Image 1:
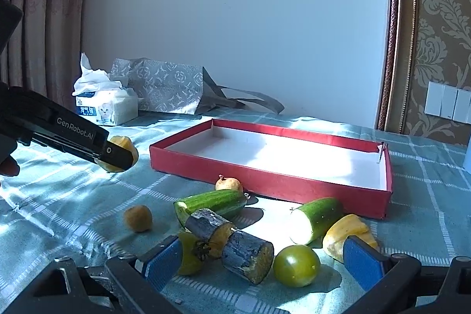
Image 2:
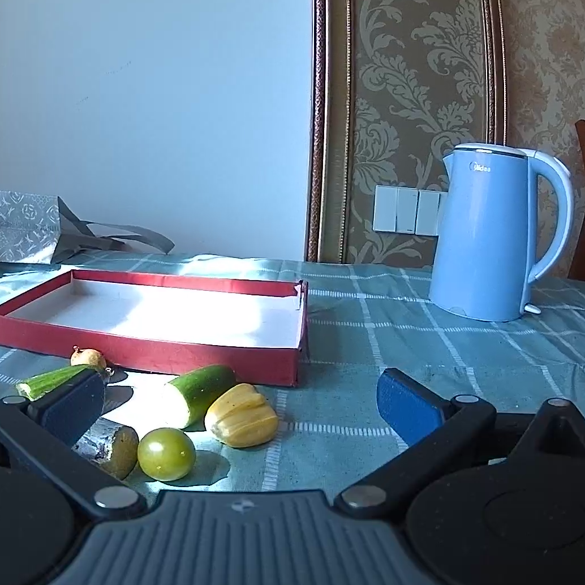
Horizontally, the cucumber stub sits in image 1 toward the right.
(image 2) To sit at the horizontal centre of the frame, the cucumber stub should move right.
